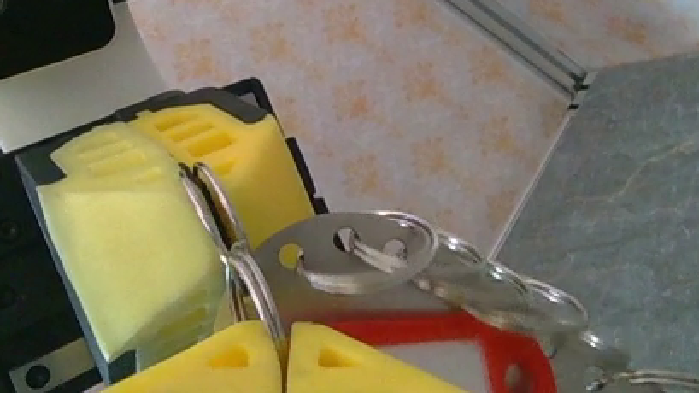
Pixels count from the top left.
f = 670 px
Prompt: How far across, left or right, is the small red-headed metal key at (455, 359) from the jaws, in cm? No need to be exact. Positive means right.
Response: 3

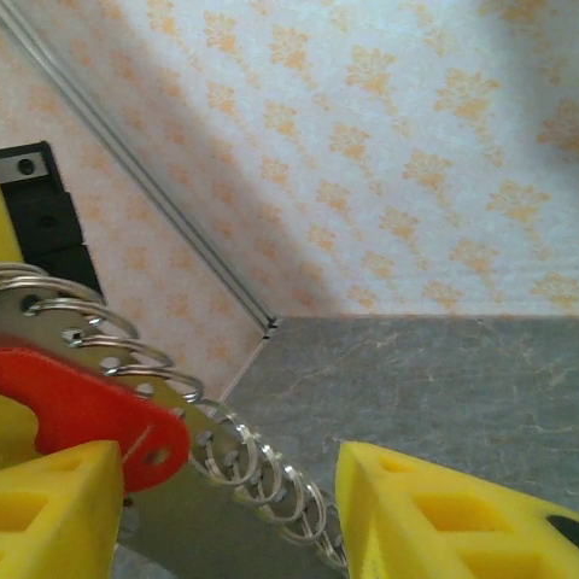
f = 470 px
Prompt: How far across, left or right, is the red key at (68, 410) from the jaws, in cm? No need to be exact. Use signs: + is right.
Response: -3

